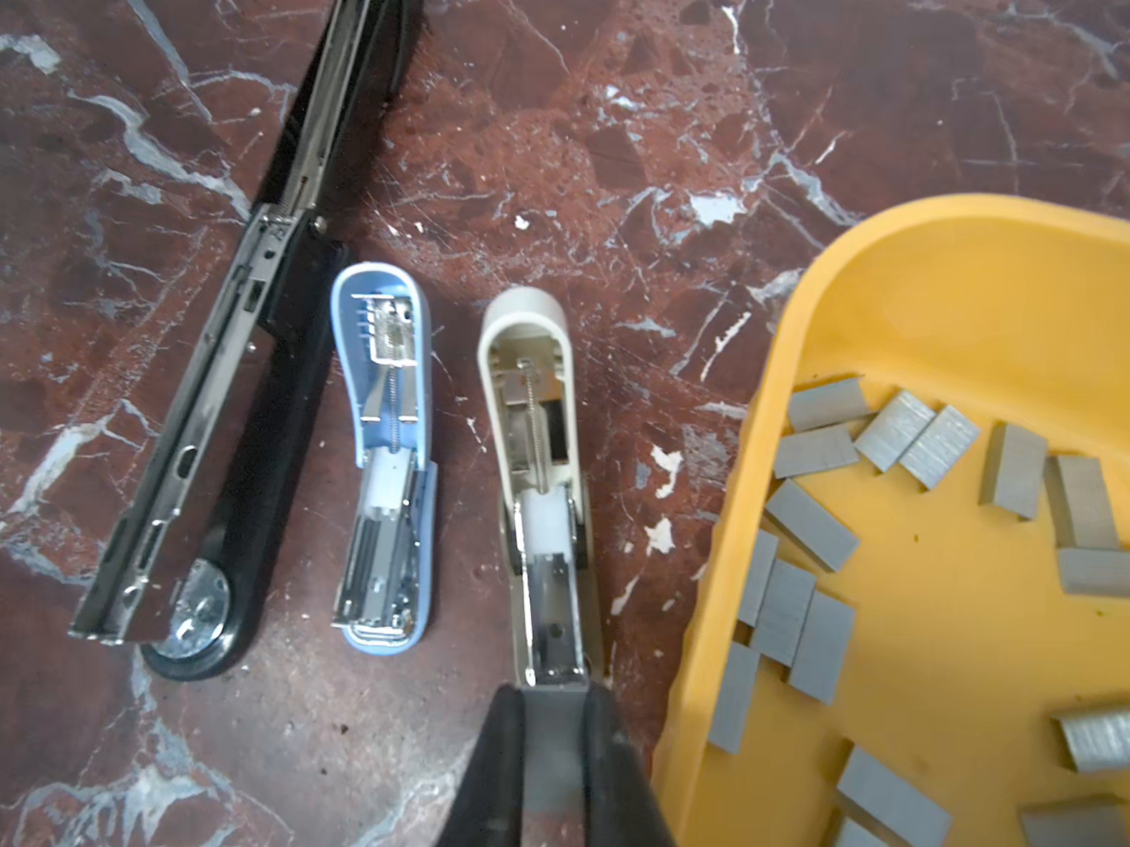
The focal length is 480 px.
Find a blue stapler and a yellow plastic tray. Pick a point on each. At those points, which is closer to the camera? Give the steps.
Blue stapler: pixel (381, 326), depth ≈ 15.2 cm
Yellow plastic tray: pixel (1048, 316), depth ≈ 13.0 cm
Compare the depths: 13.0 < 15.2
Answer: yellow plastic tray
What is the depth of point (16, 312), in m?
0.200
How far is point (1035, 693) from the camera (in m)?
0.139
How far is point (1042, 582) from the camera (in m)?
0.147
